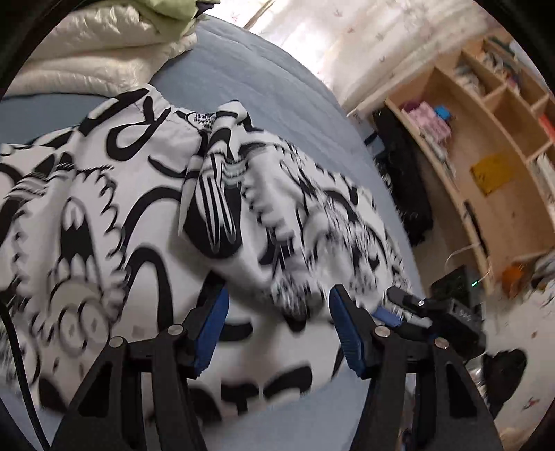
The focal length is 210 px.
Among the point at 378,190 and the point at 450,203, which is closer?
the point at 378,190

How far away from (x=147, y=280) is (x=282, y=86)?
53.5 centimetres

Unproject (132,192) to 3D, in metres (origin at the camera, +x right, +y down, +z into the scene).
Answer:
(-0.107, -0.031, 0.130)

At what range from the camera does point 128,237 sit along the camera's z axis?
0.119m

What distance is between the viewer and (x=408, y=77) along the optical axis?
86.5 cm

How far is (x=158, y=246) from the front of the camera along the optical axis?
132mm

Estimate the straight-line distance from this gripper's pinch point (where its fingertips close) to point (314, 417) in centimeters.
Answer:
13.4

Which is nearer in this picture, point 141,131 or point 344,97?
point 141,131

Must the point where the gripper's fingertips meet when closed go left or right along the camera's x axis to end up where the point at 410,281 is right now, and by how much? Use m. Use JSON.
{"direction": "right", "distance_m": 0.321}

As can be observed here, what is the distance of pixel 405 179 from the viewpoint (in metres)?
0.944

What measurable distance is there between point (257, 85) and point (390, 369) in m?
0.477

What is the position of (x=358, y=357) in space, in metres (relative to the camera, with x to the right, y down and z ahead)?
(0.030, 0.045, 0.066)

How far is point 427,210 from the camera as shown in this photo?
33.90 inches

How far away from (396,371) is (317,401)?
0.483 feet

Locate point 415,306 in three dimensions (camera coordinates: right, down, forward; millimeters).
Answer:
(150, 77, 188)

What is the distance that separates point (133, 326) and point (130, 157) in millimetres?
129

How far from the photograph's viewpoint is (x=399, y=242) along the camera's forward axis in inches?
19.60

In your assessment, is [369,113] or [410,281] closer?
[410,281]

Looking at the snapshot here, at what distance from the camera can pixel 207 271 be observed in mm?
148

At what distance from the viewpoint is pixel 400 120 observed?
3.126 ft

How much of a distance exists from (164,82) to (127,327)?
296mm

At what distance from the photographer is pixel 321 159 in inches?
14.93

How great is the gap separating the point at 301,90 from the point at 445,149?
40.15 inches

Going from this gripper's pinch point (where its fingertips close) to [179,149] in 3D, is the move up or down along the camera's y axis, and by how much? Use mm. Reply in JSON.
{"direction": "up", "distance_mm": 114}

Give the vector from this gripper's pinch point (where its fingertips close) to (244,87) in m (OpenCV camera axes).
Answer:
(-0.060, -0.308, 0.199)

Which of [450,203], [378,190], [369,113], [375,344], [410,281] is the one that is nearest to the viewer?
[375,344]

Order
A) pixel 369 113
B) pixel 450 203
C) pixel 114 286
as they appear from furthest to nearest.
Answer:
1. pixel 369 113
2. pixel 450 203
3. pixel 114 286
